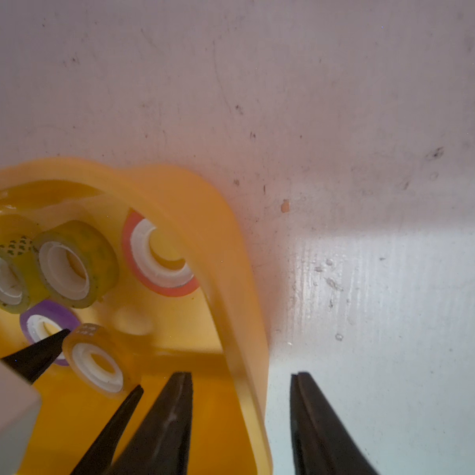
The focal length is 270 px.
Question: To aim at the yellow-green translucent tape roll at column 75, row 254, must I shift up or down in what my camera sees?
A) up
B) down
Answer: A

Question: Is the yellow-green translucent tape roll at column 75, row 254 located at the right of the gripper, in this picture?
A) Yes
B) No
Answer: B

